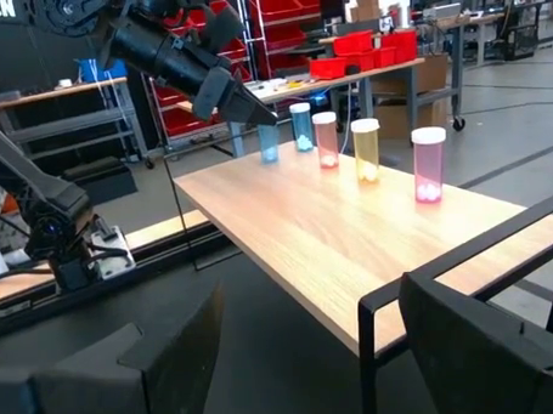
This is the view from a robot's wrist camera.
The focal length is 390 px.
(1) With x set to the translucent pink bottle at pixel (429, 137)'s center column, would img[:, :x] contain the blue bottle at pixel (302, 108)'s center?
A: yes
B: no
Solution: A
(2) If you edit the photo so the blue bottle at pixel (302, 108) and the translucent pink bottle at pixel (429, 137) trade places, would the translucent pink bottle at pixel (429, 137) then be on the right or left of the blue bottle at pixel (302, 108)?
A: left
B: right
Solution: A
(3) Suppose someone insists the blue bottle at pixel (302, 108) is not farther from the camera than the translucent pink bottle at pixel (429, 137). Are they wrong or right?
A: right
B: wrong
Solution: B
